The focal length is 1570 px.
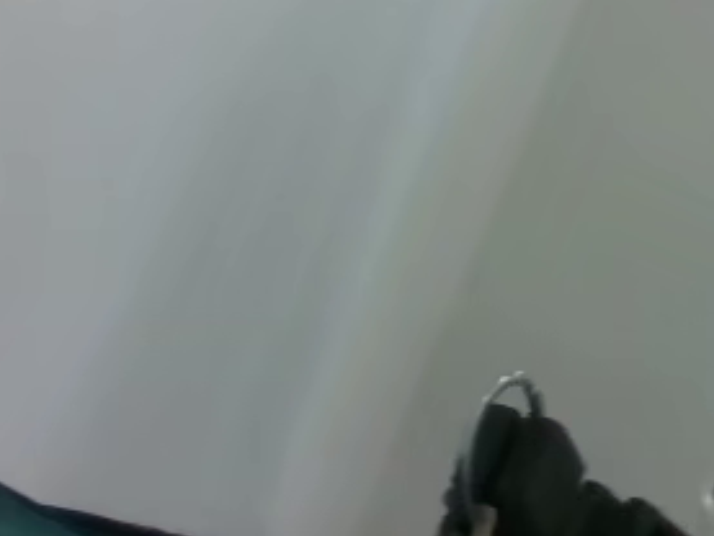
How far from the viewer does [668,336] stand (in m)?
1.614

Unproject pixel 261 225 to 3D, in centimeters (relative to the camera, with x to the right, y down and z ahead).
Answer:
(-6.6, -2.9, 108.7)

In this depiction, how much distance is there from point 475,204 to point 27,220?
0.828 metres

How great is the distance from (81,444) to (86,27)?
289mm

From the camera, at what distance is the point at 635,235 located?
163.5cm

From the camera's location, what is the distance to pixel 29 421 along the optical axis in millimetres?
898

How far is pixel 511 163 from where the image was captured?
165.2cm

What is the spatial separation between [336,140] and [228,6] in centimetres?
24.7

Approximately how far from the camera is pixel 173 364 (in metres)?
1.043

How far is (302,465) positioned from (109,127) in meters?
0.595

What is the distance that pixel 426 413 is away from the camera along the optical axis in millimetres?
1628

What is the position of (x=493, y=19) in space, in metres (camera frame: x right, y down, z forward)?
(0.122, -0.223, 1.399)

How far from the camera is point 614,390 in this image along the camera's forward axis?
5.285 feet

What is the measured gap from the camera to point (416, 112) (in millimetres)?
1297

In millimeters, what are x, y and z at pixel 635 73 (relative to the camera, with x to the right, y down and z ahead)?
(296, -208, 1658)

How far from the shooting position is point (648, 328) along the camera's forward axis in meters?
1.618

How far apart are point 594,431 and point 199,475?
56.9 cm

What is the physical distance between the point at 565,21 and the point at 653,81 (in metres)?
0.114
